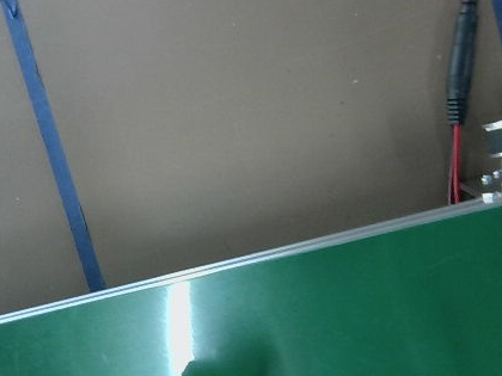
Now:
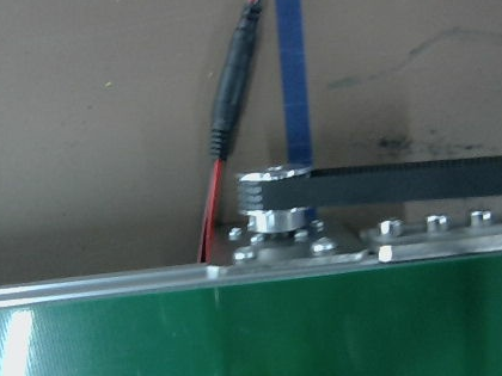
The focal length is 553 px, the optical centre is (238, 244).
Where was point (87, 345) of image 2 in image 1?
[390, 270]
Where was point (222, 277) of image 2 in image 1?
[497, 200]
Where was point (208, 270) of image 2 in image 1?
[483, 197]
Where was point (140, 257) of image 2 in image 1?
[395, 219]
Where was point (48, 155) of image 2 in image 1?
[313, 147]
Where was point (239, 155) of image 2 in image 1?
[473, 119]
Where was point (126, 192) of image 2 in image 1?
[378, 167]
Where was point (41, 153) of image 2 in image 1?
[307, 146]
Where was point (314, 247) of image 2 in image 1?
out of view
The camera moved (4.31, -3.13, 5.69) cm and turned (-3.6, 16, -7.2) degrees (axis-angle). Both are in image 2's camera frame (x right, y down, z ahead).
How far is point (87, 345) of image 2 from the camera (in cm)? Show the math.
In image 1: (390, 270)
Lens distortion: small
Corrected for the turn = (390, 270) rotated by (3.6, -16, 7.2) degrees = (230, 243)
Shift in x = 230 − 87 = 143 px
Pixels from centre = 230 − 238 = -8 px
Depth = (focal length × move right − pixels from centre × move ahead) / shift = (553 × 4.31 − (-8) × 5.69) / 143 = (2383.43 − (-45.52)) / 143 = 2428.95 / 143 = 17.0 cm
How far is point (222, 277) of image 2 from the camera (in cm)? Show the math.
In image 1: (497, 200)
Lens distortion: small
Corrected for the turn = (497, 200) rotated by (3.6, -16, 7.2) degrees = (333, 191)
Shift in x = 333 − 222 = 111 px
Pixels from centre = 333 − 238 = 95 px
Depth = (focal length × move right − pixels from centre × move ahead) / shift = (553 × 4.31 − 95 × 5.69) / 111 = (2383.43 − 540.55) / 111 = 1842.88 / 111 = 16.6 cm
